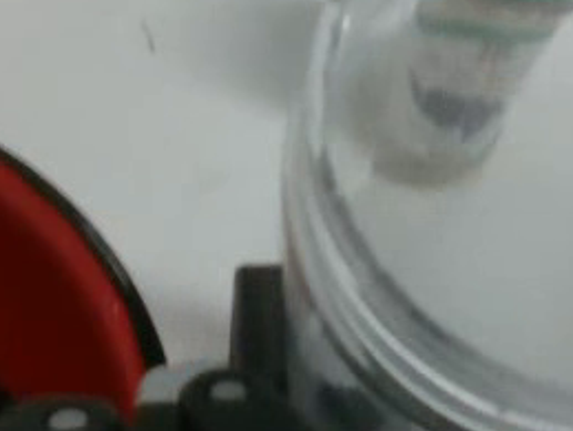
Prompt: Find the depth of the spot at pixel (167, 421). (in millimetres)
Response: About 149 millimetres

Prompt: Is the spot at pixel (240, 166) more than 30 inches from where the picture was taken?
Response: No

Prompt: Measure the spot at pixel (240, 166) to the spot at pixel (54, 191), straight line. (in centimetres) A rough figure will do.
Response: About 8 centimetres

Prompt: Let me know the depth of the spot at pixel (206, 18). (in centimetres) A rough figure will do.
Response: About 35 centimetres

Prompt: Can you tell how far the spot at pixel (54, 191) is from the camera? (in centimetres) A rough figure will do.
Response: About 26 centimetres

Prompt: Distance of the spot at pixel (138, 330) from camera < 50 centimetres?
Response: Yes

